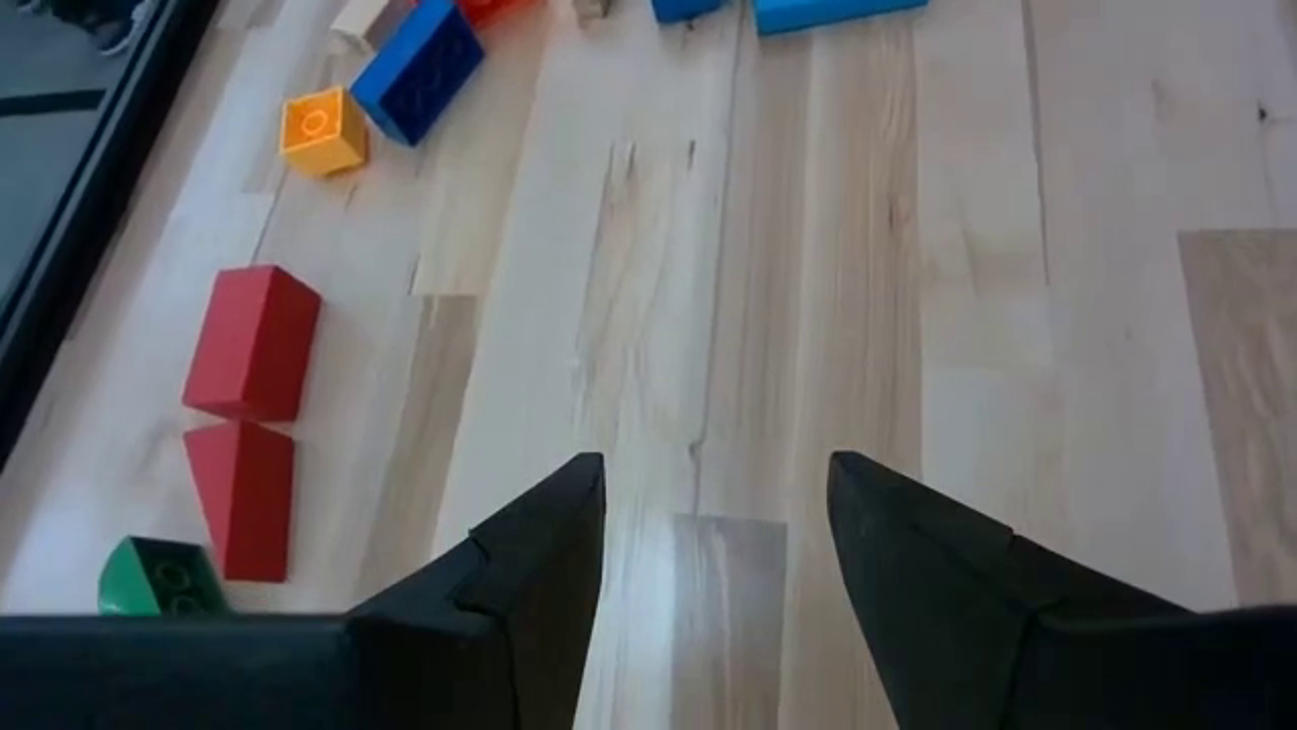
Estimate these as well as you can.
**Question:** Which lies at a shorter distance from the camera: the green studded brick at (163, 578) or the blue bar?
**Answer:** green studded brick

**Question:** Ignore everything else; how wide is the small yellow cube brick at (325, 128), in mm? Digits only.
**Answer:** 41

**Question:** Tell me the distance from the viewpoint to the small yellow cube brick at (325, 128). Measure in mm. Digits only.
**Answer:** 313

